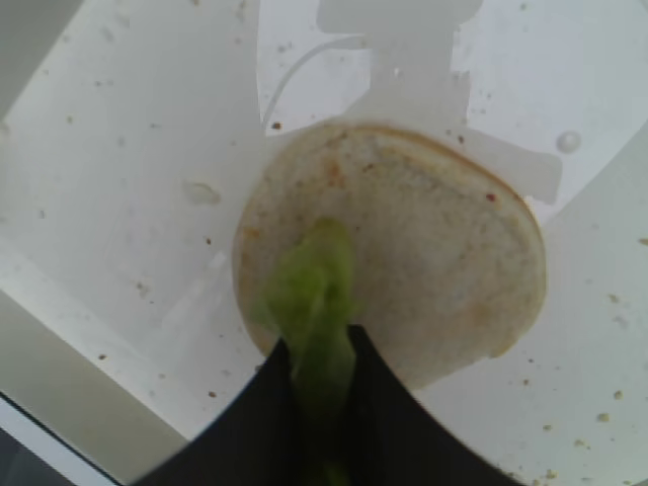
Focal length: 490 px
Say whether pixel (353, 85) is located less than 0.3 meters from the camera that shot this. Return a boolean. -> True
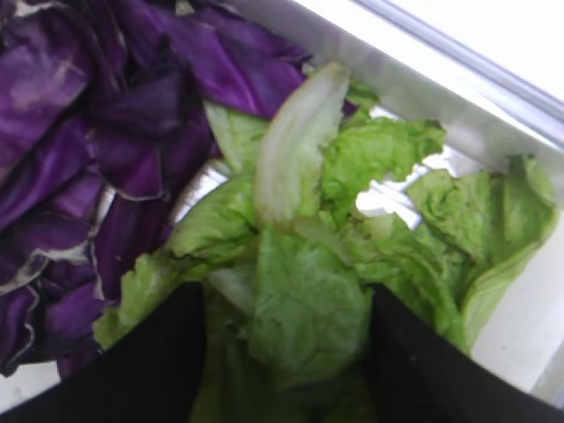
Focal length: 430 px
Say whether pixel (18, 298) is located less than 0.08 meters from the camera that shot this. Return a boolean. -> False
